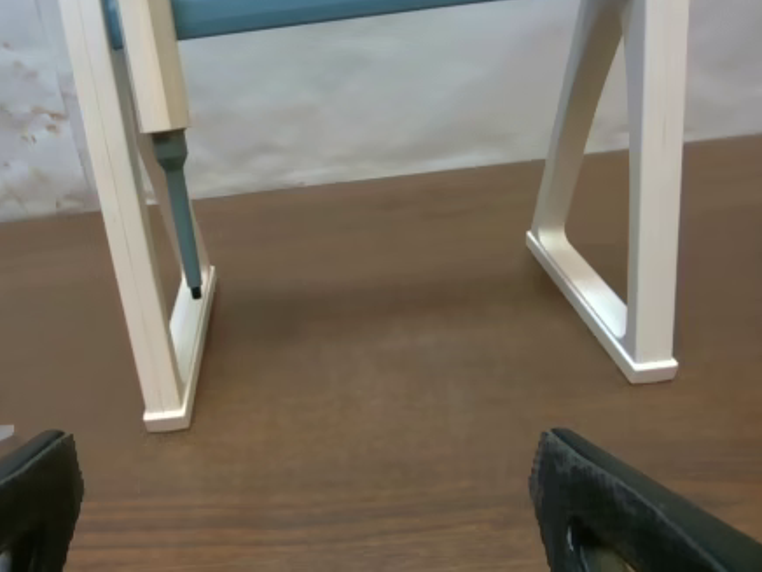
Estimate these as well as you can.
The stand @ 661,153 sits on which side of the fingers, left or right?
Right.
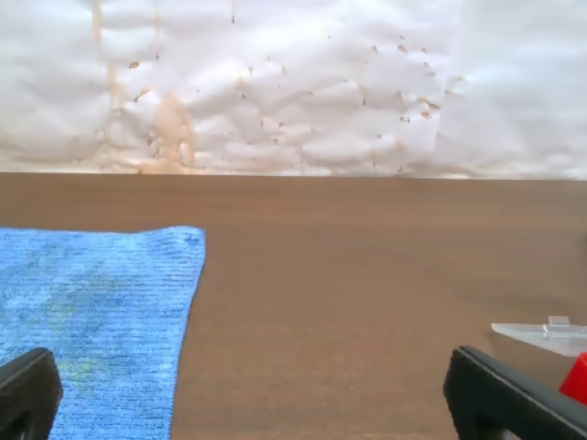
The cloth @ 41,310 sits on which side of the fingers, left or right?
Left.
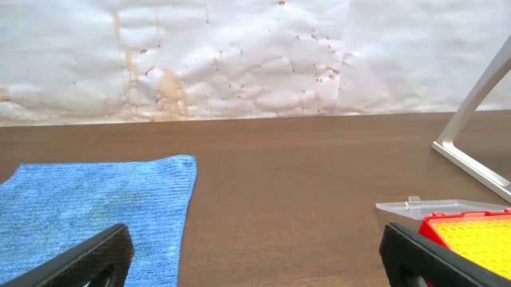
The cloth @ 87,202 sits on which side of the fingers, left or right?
Left.
